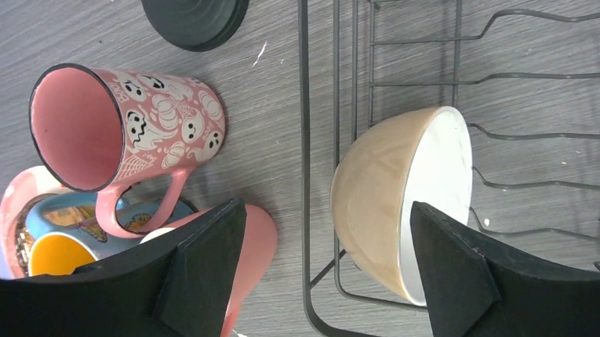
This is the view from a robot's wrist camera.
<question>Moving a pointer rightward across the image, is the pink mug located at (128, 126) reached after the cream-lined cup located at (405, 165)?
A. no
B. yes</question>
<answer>A.</answer>
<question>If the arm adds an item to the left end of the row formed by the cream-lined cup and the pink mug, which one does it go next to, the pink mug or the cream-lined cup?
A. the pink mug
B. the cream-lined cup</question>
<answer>A.</answer>
